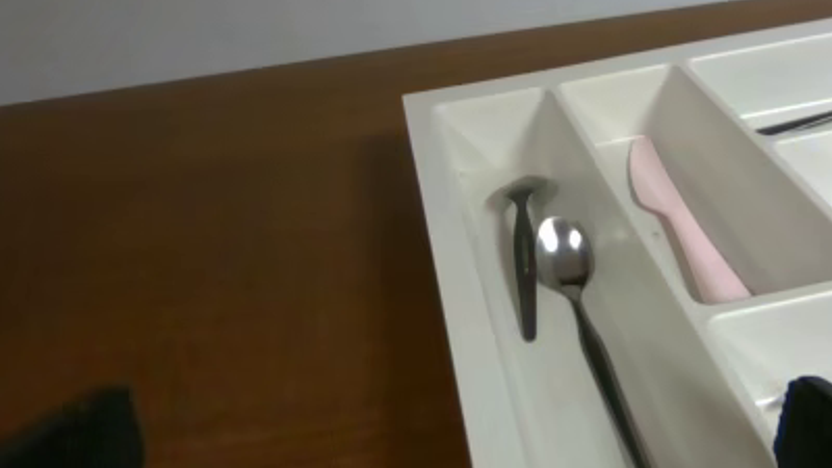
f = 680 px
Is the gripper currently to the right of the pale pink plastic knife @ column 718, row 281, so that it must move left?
Nope.
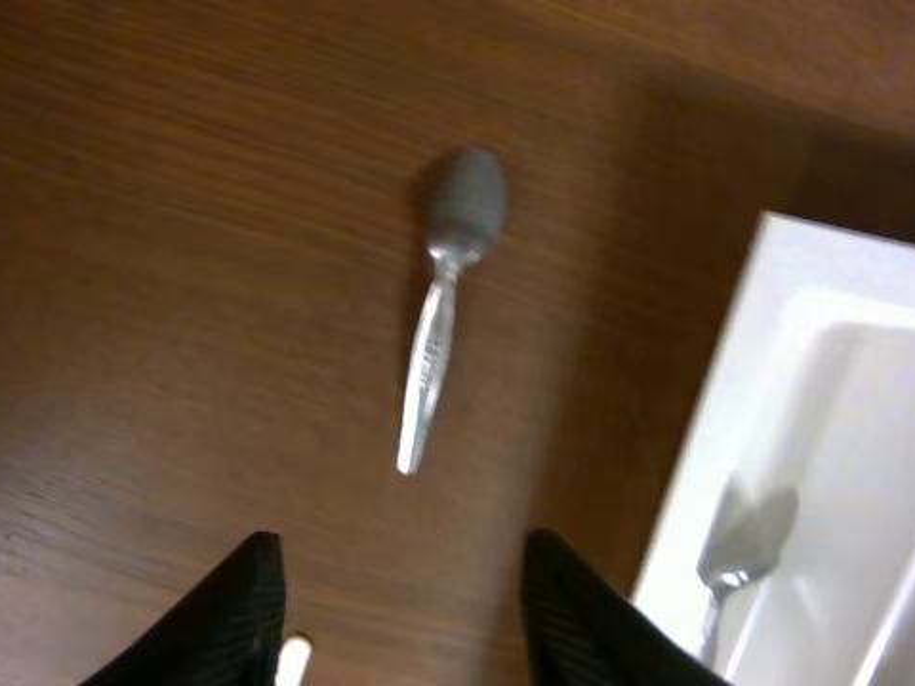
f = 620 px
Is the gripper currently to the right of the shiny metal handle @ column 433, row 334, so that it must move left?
Nope.
